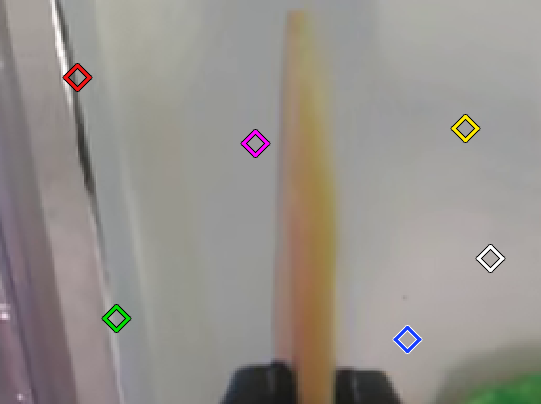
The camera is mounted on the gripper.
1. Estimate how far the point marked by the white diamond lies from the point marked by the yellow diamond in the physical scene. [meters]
0.041 metres
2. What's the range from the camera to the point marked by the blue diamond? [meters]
0.307 metres
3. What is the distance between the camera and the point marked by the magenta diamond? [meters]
0.286 metres
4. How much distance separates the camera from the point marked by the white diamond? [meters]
0.305 metres
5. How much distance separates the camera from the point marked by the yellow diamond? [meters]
0.295 metres
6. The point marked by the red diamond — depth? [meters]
0.273 metres
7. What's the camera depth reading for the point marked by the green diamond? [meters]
0.290 metres
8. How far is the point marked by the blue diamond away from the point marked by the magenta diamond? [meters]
0.077 metres
